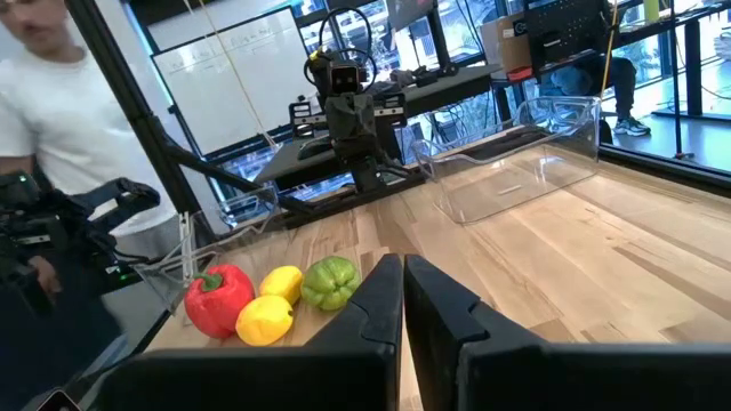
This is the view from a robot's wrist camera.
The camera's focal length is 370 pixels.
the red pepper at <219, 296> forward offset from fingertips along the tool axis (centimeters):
27
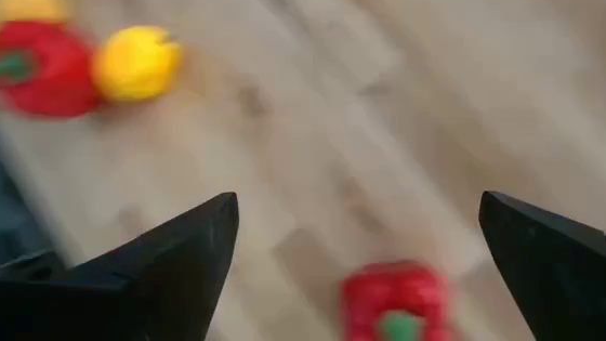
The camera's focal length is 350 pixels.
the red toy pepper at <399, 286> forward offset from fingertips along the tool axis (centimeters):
6
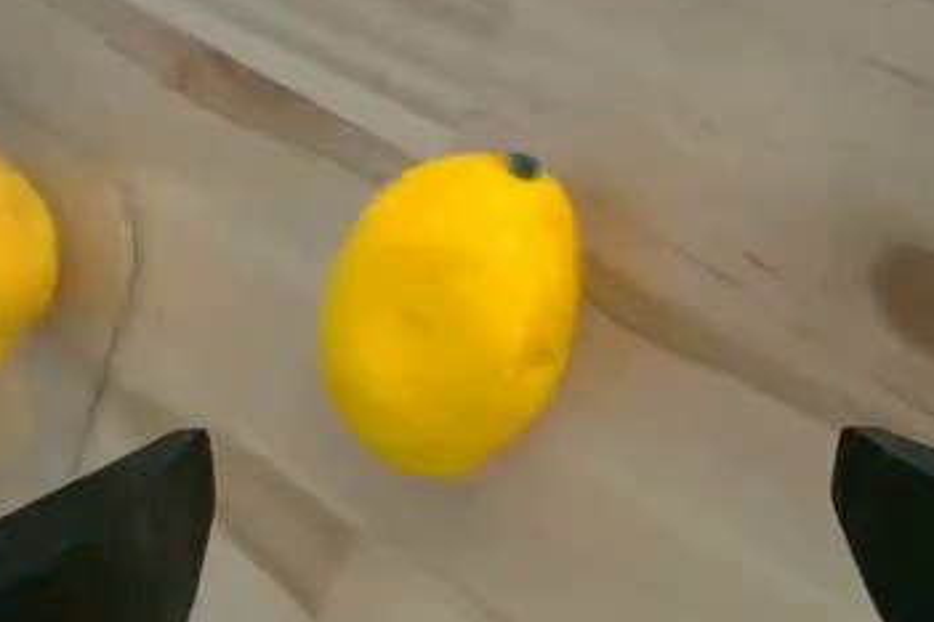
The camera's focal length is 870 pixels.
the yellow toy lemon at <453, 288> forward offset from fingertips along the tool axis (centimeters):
5
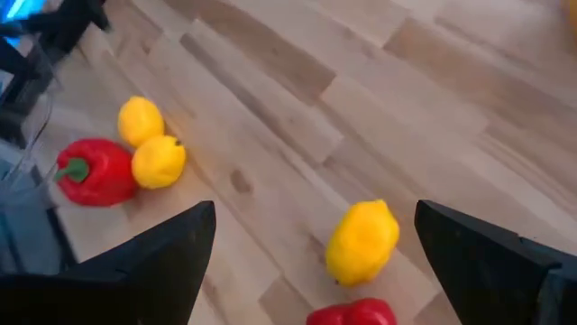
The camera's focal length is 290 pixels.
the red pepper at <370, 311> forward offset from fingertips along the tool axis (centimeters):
5
